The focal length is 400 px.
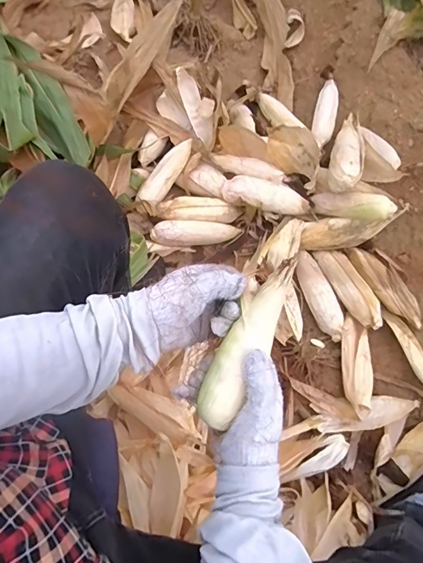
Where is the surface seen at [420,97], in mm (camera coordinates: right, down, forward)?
(489, -431, 944)

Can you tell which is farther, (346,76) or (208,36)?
(208,36)

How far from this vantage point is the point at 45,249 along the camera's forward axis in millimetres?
429

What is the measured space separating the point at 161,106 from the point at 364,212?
0.547m

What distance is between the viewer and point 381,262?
2.901 feet

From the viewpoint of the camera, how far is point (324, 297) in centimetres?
87.8

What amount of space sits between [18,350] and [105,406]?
1.232ft

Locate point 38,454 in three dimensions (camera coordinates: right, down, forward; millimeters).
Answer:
(-164, 164, 383)

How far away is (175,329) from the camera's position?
1.351 ft

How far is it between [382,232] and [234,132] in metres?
0.413

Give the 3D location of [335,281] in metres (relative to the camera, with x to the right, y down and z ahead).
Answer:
(0.279, -0.001, 0.912)

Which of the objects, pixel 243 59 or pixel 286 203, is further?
pixel 243 59

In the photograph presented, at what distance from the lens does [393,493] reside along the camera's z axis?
2.494ft

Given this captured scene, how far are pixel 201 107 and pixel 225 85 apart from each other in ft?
0.815

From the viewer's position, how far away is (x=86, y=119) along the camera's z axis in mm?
805

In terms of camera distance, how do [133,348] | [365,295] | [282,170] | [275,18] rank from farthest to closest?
[275,18], [282,170], [365,295], [133,348]

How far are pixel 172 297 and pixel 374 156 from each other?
2.379 feet

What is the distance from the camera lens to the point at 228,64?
114.5 cm

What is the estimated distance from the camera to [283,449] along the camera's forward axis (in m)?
0.762

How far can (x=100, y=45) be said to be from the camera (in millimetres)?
1143

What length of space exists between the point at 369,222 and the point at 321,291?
7.22 inches

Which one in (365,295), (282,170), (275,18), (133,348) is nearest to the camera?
(133,348)
